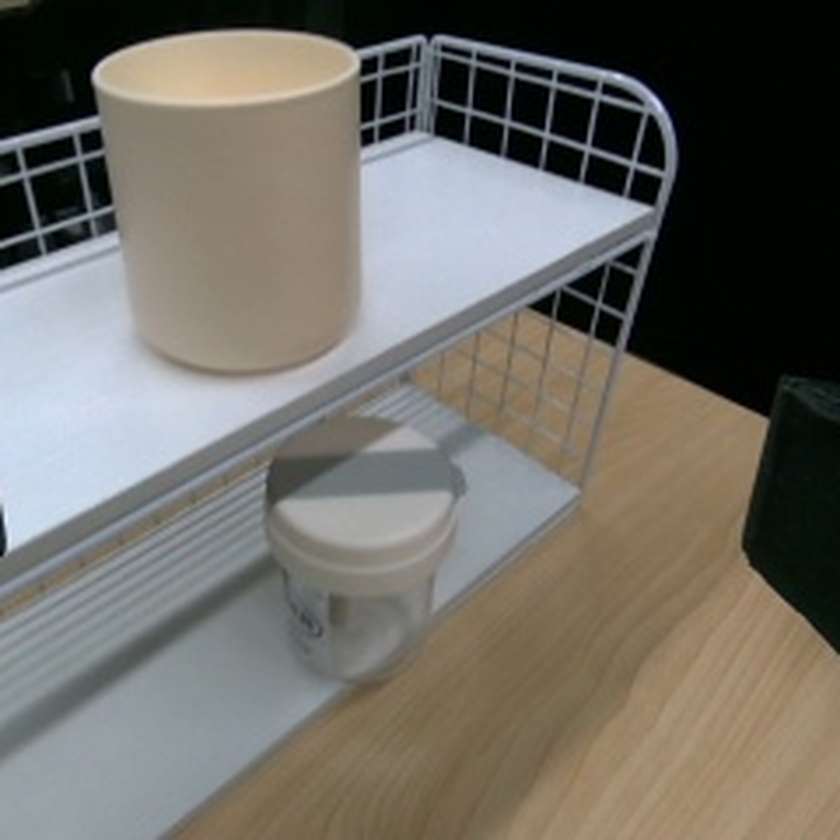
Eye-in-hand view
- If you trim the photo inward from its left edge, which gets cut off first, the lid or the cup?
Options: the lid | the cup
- the cup
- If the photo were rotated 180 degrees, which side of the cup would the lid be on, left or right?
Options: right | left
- left
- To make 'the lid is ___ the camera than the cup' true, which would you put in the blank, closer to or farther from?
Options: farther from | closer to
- farther from
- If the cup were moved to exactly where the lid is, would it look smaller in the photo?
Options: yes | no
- yes
